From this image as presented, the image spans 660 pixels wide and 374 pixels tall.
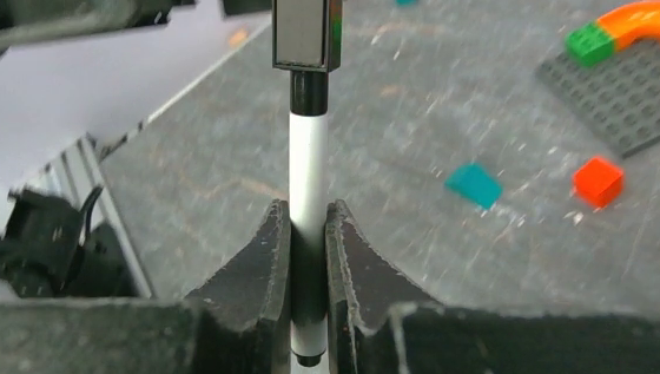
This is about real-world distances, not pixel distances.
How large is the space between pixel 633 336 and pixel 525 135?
0.462 meters

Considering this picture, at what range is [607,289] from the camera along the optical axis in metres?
0.369

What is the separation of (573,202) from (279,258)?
37.5 cm

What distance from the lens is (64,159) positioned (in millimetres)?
750

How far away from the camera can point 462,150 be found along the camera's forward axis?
1.586 feet

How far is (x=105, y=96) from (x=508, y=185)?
596mm

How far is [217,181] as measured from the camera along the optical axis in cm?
59.4

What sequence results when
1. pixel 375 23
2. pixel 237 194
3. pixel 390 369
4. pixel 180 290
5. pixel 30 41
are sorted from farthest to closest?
pixel 375 23 > pixel 237 194 > pixel 180 290 > pixel 30 41 > pixel 390 369

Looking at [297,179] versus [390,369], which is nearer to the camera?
[390,369]

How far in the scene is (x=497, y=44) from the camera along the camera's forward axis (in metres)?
0.541

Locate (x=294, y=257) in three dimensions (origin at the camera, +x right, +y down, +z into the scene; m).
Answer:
(-0.007, 0.014, 0.100)

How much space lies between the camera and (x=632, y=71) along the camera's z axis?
17.54 inches

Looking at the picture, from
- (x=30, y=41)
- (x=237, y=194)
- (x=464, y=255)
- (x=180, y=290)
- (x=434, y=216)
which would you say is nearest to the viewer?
(x=30, y=41)

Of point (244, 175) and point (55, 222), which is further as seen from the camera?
point (244, 175)

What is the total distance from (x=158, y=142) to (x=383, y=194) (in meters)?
0.349

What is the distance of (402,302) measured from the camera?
7.8 cm

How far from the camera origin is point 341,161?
53.5 cm

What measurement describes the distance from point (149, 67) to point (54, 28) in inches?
26.40

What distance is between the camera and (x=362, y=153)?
529 mm

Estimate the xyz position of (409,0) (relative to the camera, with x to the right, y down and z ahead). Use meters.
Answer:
(0.101, -0.238, 0.638)

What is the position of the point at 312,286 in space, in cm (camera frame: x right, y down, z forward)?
(-0.3, 1.7, 8.8)

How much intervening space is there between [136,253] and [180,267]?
7.5 cm

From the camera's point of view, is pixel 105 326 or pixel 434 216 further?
pixel 434 216
